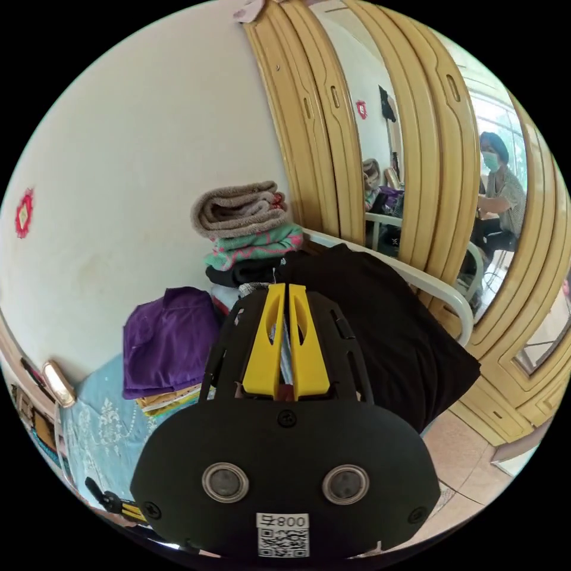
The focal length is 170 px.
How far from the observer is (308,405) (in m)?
0.05

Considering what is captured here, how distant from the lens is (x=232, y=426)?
0.04 m

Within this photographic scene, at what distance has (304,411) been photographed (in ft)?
0.15

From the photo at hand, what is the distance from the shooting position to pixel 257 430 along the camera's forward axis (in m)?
0.04

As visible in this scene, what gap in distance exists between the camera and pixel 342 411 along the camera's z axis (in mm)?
45

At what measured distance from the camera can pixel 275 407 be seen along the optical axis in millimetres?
47

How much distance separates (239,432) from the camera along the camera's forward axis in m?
0.04

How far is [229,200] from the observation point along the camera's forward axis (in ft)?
1.33
